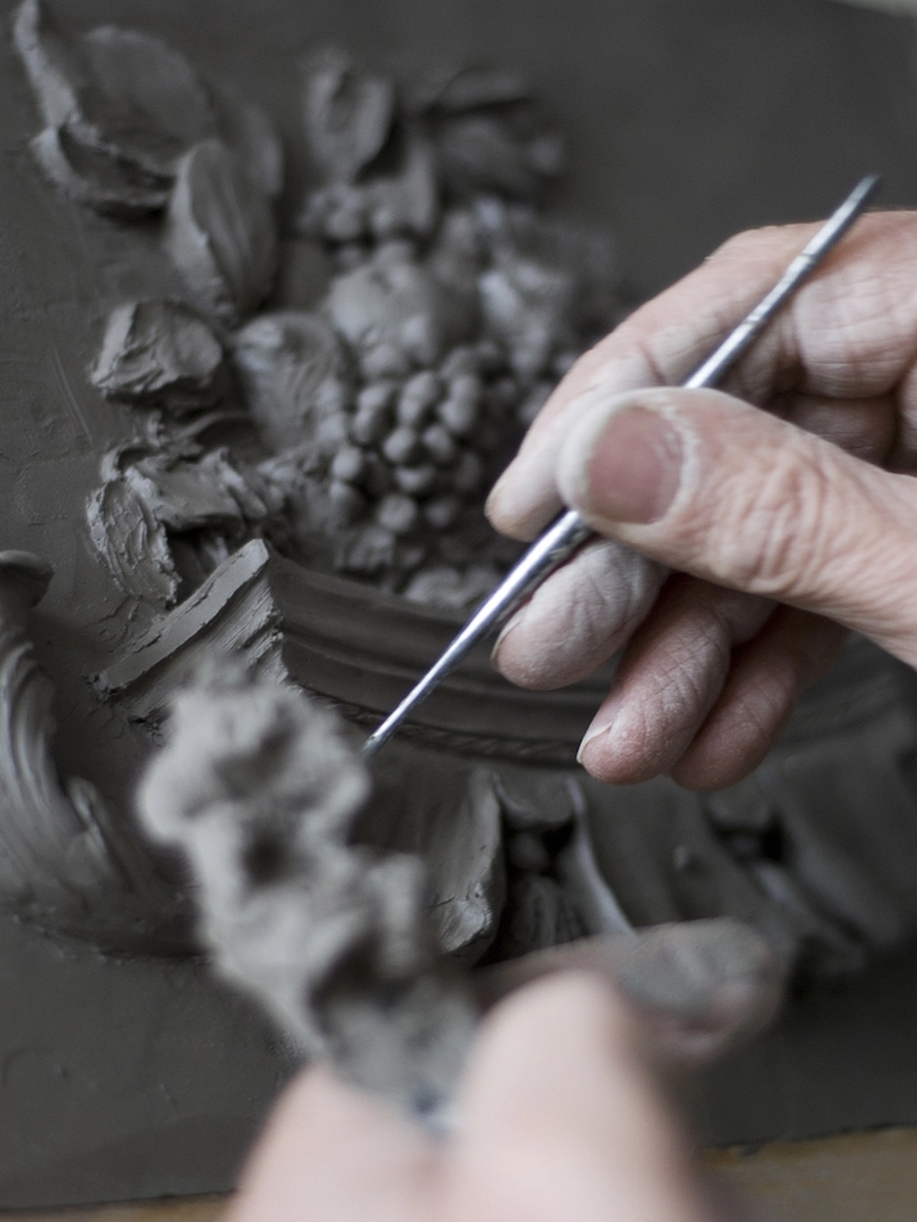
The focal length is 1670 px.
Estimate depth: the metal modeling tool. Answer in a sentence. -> The distance from the camera to the metal modeling tool comes out to 23.3 cm.
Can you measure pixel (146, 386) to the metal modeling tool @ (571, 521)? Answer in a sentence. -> From pixel (146, 386) to the metal modeling tool @ (571, 521) it is 7.5 cm.
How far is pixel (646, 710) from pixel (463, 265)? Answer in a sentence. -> The distance from pixel (646, 710) to pixel (463, 265) is 10.0 cm.
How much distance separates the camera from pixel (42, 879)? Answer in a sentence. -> The camera sees pixel (42, 879) at a depth of 21.7 cm.
